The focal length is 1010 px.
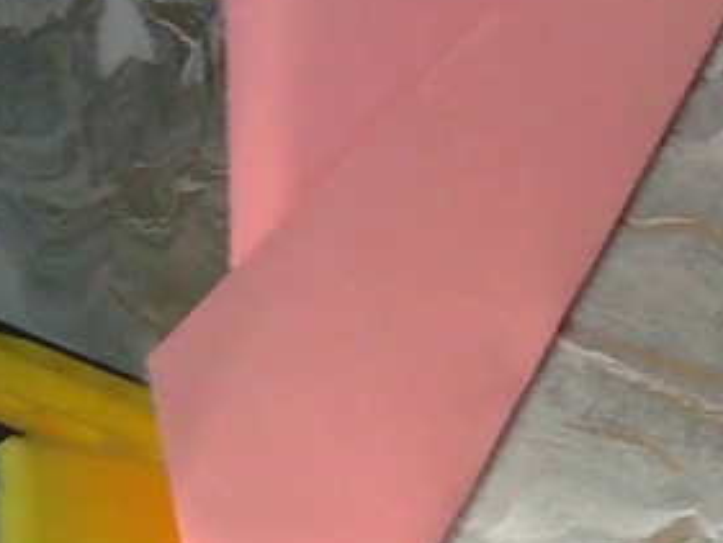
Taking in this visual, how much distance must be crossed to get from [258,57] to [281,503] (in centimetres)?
7.5

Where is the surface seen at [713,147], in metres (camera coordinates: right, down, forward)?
(0.042, -0.015, 0.117)

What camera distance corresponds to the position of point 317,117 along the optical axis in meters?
0.17

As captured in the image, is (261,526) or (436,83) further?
(261,526)

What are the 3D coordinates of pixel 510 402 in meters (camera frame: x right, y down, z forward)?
(0.022, 0.019, 0.145)

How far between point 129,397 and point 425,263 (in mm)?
83

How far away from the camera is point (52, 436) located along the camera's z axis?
0.533 ft

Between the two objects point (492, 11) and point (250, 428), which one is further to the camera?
point (250, 428)

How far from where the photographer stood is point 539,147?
0.431 feet

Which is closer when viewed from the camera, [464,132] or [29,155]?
[464,132]

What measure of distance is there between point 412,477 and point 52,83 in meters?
0.14

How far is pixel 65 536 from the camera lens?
6.10 inches

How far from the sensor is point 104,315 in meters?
0.23

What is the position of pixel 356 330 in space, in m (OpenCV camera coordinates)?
(0.000, 0.009, 0.152)

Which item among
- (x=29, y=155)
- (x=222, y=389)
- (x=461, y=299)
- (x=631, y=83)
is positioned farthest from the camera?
(x=29, y=155)

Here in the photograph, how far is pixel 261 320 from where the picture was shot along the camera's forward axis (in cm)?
15.9

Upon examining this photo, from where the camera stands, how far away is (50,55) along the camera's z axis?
0.24 metres

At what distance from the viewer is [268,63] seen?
17.6cm

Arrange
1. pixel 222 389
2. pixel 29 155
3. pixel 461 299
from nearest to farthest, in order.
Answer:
pixel 461 299 < pixel 222 389 < pixel 29 155

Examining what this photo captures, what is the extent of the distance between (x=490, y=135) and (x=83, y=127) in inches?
4.88

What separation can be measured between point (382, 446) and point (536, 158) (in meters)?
0.05

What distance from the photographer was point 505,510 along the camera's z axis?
0.483ft

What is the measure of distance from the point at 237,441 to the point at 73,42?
0.11m
